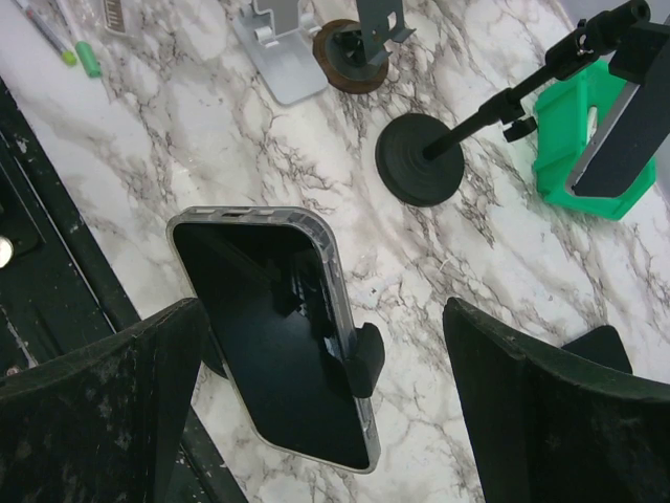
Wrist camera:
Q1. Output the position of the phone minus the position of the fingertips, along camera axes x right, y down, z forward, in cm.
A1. (-2.3, -1.5, 0.8)

